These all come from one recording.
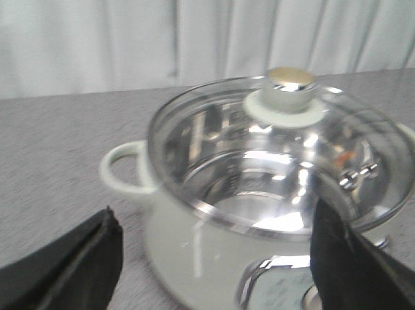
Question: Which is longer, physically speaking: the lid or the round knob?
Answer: lid

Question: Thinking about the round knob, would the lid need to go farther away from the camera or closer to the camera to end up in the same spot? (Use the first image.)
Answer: closer

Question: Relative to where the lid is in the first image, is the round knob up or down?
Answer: up

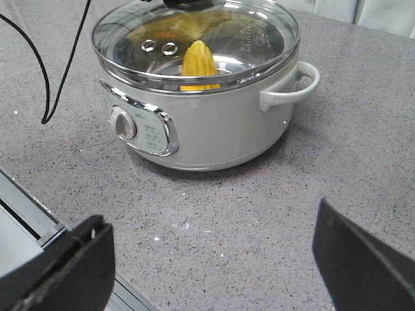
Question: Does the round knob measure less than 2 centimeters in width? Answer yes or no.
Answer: No.

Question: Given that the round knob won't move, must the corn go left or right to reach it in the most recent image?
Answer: left

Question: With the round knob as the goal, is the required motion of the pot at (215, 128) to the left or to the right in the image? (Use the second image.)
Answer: left

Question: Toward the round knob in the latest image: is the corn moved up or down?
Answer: down

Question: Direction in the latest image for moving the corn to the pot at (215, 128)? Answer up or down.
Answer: down

